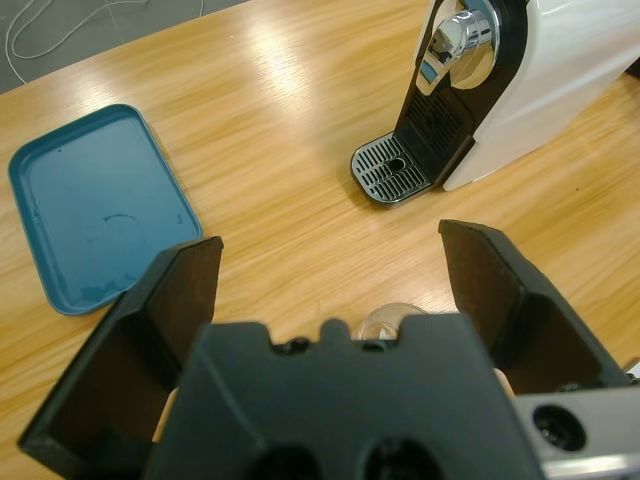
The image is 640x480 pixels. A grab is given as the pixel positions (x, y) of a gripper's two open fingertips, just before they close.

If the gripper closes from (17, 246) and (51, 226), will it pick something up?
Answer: Yes

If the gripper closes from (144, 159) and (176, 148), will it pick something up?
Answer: Yes

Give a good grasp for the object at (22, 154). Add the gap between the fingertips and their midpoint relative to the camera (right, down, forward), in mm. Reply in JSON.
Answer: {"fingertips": [[22, 242], [45, 230]], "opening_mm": 28, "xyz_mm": [-332, -26, 330]}

